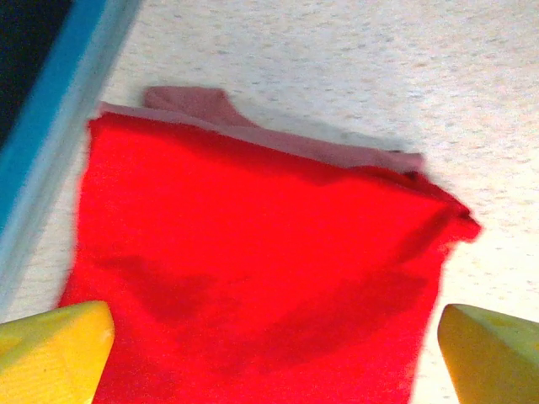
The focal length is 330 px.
What is the lateral distance, with direction, from the gripper tips to the blue edge rail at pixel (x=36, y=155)?
[A] 8.3 inches to the right
[B] 8.3 inches to the left
B
What's the approach-axis offset to the blue edge rail from the fingertips?
[A] 28.9 inches
[B] 8.0 inches
[C] 18.8 inches
[D] 12.3 inches
B
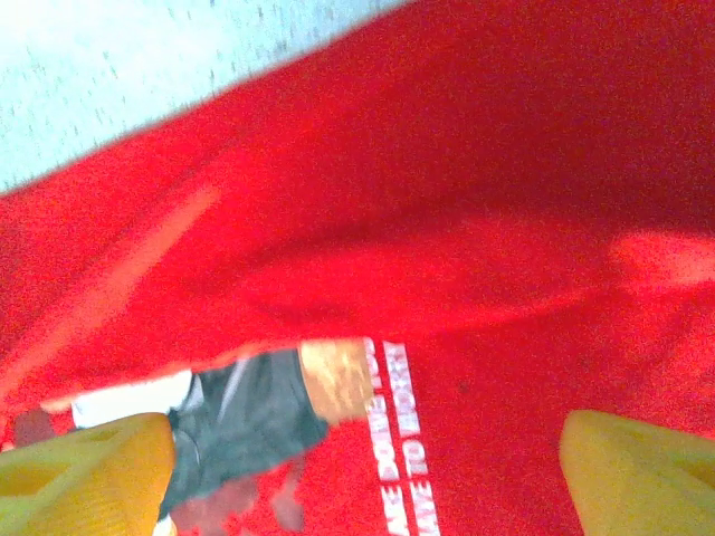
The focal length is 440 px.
What is the lateral distance, with direction, from the gripper tips to the red t-shirt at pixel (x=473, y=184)?
[A] 1.6 inches to the right
[B] 1.6 inches to the left
A
What's the approach-axis offset to the red t-shirt from the fingertips?
[A] 6.6 inches
[B] 2.0 inches
[C] 3.6 inches
C
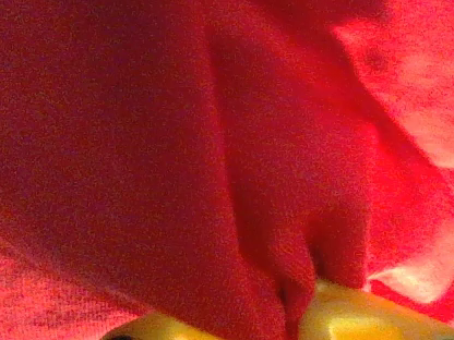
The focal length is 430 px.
What is the lateral distance, with direction, from the gripper tips to the red cloth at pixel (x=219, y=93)?
0.5 inches to the left
What's the approach-axis offset to the red cloth from the fingertips?
[A] 0.5 inches
[B] 1.1 inches
A
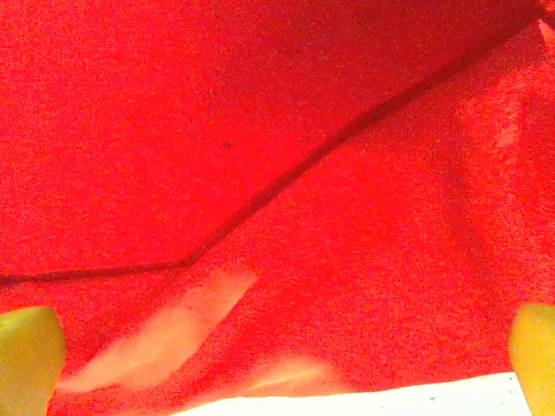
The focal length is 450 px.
What's the approach-axis offset to the red t-shirt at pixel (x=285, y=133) from the fingertips?
[A] 2.2 inches
[B] 3.7 inches
[C] 10.7 inches
[D] 6.3 inches
B
